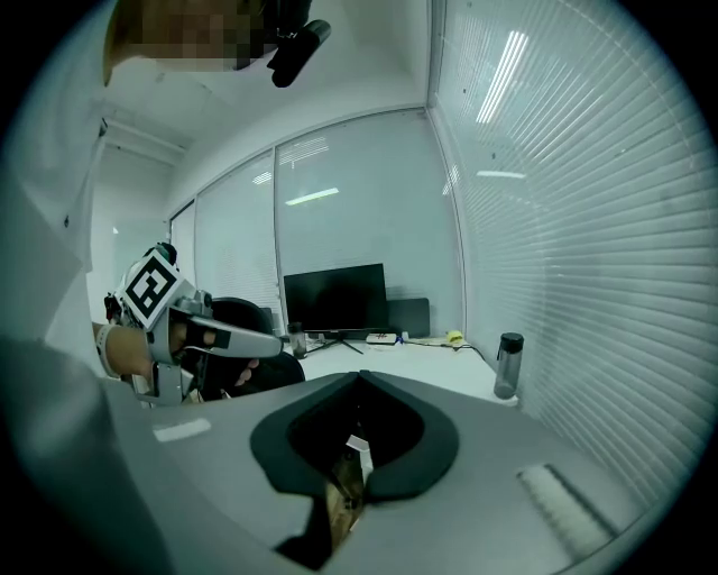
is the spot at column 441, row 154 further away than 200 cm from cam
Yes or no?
No
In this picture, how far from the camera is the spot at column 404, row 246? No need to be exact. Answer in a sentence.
The photo places the spot at column 404, row 246 at a depth of 99 cm.
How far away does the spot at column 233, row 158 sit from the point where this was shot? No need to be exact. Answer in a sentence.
The distance between the camera and the spot at column 233, row 158 comes out to 127 cm.
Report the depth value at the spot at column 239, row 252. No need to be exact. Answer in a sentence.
In this image, the depth of the spot at column 239, row 252 is roughly 131 cm.
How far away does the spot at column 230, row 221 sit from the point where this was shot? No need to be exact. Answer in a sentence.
The spot at column 230, row 221 is at a depth of 133 cm.
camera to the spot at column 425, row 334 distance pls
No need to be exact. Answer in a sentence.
Looking through the camera, the spot at column 425, row 334 is about 94 cm away.
